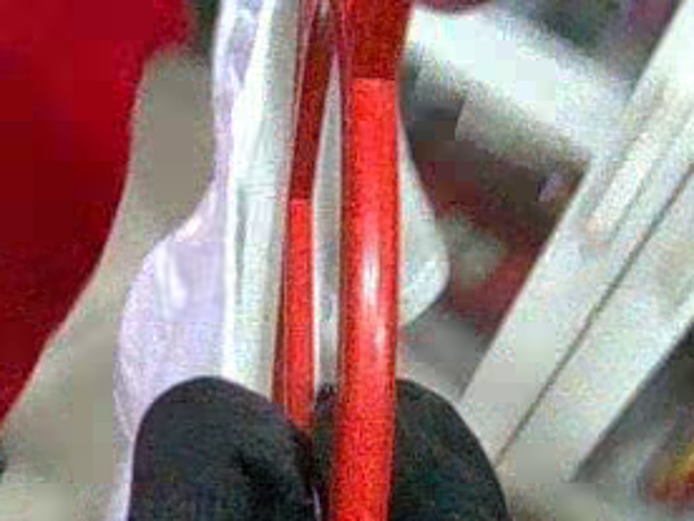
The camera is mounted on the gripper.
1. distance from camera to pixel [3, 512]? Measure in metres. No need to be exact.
Maybe 0.92 metres.
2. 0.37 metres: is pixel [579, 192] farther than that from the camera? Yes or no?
Yes
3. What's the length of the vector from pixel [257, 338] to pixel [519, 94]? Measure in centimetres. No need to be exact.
The distance is about 74 centimetres.
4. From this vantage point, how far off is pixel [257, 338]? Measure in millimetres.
126 millimetres, roughly.
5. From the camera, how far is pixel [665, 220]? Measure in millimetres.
805 millimetres or so.
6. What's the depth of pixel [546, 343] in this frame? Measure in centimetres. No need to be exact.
Close to 95 centimetres.
